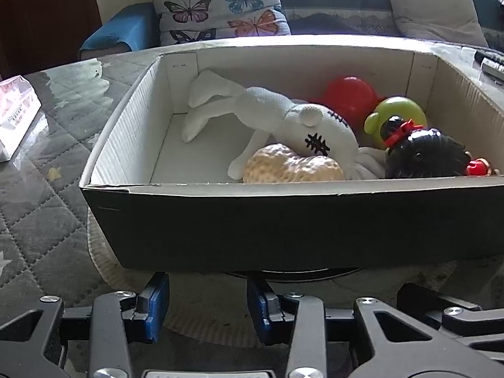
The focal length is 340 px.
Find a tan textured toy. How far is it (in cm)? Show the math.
Position in the image: (291, 167)
Edge pixels: (246, 164), (337, 162)
Apparent size = sqrt((337 - 246)^2 + (164 - 162)^2) = 91 px
Physical size ≈ 5.7 cm
Depth = focal length * physical size / apparent size = 340 * 5.7 / 91 = 21.3 cm
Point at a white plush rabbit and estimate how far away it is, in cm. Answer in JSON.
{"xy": [279, 116], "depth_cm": 23.4}
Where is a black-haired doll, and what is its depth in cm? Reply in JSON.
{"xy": [425, 156], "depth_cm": 16.7}
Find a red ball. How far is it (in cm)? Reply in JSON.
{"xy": [352, 99], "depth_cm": 25.3}
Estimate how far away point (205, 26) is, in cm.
138.8
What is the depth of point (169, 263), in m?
0.197
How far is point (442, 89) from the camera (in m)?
0.257
